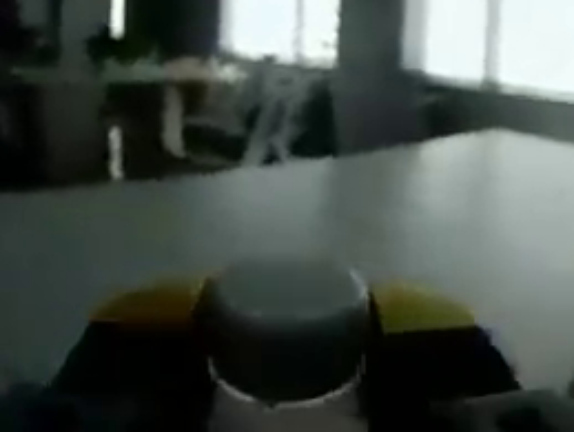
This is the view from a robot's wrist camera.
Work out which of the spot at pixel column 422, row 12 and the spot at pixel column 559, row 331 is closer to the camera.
spot at pixel column 559, row 331
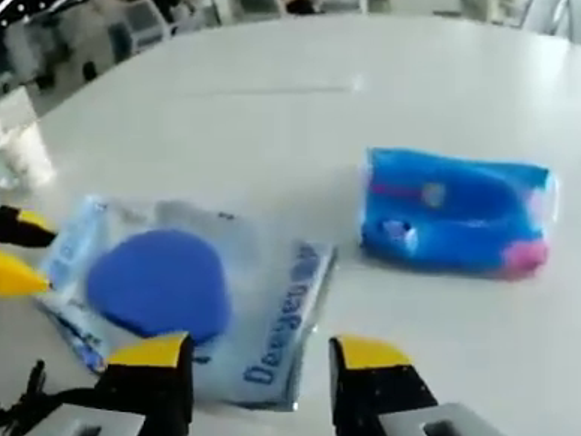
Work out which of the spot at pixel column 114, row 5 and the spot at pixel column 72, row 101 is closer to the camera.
spot at pixel column 72, row 101
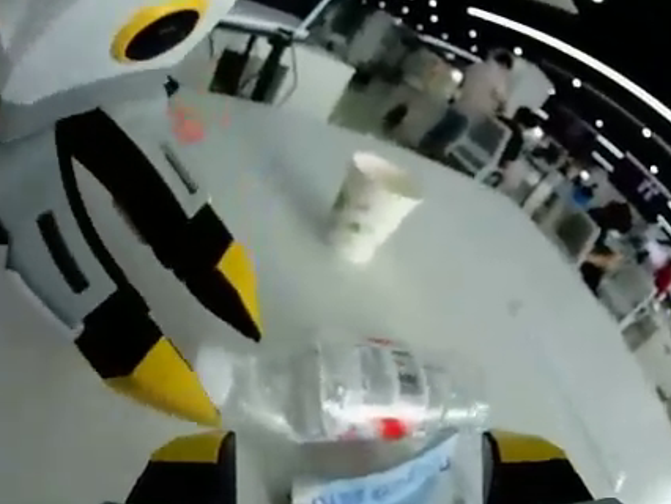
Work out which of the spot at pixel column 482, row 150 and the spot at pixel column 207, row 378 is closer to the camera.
spot at pixel column 207, row 378
